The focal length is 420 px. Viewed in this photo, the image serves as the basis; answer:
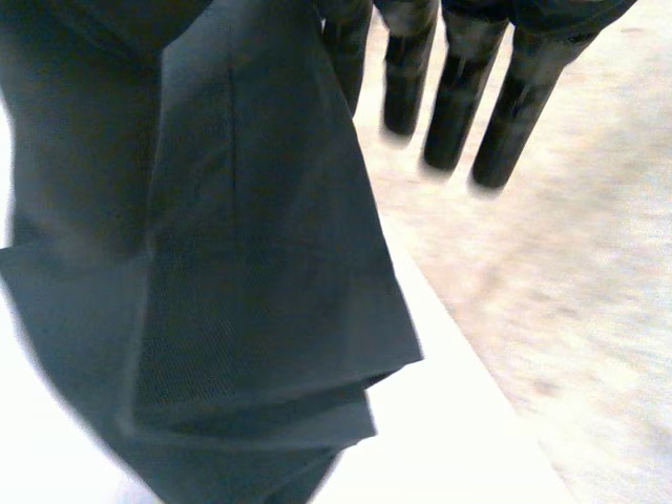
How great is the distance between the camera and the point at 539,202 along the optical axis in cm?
65.7

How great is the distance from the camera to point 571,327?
2.021ft

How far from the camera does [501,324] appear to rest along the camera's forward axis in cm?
68.3

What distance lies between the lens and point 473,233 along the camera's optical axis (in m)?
0.722

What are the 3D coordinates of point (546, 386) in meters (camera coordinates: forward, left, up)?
(0.633, -0.330, -0.213)

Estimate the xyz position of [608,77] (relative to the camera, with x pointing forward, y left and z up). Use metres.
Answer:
(0.605, -0.408, 0.253)

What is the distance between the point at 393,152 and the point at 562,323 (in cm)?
43.9

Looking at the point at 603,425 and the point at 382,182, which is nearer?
the point at 603,425

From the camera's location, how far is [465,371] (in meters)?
0.659

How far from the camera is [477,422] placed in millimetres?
592

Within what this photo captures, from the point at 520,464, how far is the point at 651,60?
600 millimetres

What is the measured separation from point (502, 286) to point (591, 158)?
236 millimetres

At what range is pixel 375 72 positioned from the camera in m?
0.879

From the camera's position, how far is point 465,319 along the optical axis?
722 mm

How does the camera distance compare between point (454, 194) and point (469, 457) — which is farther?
point (454, 194)

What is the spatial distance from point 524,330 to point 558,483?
0.226 m

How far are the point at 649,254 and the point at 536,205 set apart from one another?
165 mm

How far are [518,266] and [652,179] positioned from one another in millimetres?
215

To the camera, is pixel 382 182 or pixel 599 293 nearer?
pixel 599 293

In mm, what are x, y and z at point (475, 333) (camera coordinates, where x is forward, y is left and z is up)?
(711, -246, -146)

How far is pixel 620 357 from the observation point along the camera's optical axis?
575 millimetres
